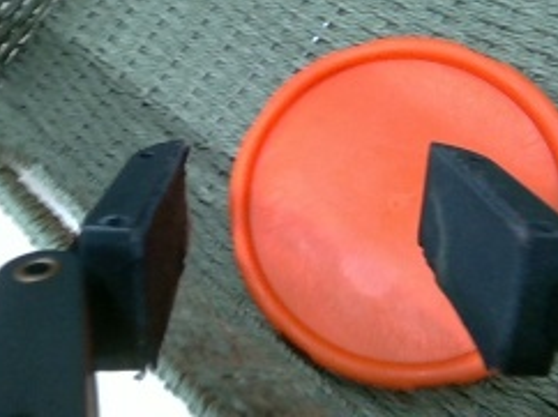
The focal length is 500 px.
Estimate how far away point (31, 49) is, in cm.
35.3
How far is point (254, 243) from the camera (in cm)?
23.0
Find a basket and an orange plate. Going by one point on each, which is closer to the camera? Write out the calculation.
Basket: pixel (91, 31), depth ≈ 34.0 cm
Orange plate: pixel (400, 93), depth ≈ 22.9 cm
Comparison: 22.9 < 34.0
Closer to the camera: orange plate
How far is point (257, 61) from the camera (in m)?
0.29
